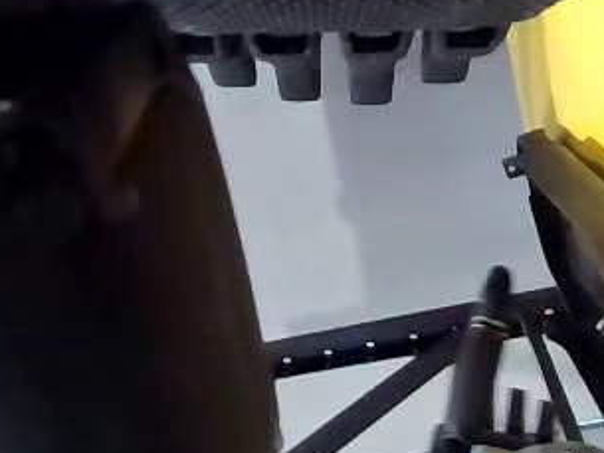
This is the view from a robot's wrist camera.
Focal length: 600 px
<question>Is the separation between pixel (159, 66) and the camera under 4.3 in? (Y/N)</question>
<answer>Y.</answer>
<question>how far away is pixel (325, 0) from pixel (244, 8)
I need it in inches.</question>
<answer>Roughly 0.5 in.</answer>
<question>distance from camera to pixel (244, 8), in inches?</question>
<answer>Roughly 3.1 in.</answer>
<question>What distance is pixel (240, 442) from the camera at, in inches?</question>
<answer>Roughly 2.9 in.</answer>
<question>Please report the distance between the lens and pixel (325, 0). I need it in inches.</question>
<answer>Roughly 2.9 in.</answer>
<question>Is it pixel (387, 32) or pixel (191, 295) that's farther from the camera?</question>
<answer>Pixel (387, 32).</answer>
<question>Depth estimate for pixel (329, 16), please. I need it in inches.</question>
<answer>Roughly 3.2 in.</answer>
